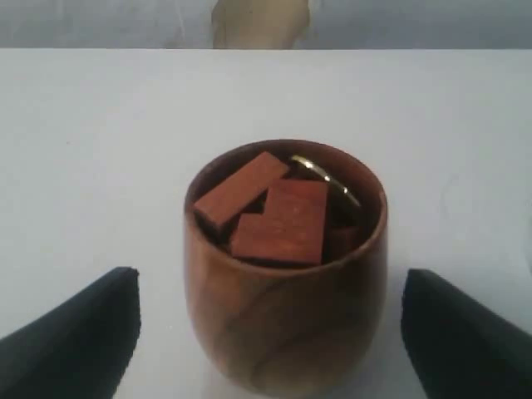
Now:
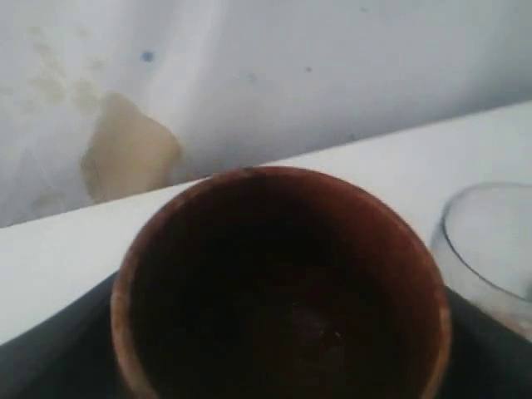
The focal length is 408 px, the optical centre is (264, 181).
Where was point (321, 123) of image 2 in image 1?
[488, 21]
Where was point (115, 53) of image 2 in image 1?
out of view
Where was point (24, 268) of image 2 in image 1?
[136, 75]
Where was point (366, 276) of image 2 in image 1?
moved
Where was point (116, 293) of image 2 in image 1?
on the gripper
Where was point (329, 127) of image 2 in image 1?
[498, 30]
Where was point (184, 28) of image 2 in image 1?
out of view
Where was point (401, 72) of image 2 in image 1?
out of view
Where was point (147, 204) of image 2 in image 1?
[263, 58]
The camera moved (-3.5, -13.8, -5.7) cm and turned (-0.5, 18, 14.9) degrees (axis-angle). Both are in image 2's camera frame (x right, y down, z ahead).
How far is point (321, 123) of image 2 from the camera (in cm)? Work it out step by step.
Same point in image 1: (488, 21)
Lens distortion: small
With the camera's turn undone = (488, 21) rotated by (0.5, -18, -14.9) degrees = (301, 0)
Disparity in y = 0 - 123 = -123 px
Pixels from centre = 0 - 181 = -181 px
Depth = (focal length · move down - pixels from centre · move ahead) / disparity = (408 · (-13.8) - (-181) · (-5.7)) / (-123) = (-5630.4 - 1031.7) / (-123) = -6662.1 / (-123) = 54.2 cm
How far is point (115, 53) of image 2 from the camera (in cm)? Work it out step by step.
Same point in image 1: out of view, so can't triangulate
Depth by eye ≈ 41.4 cm
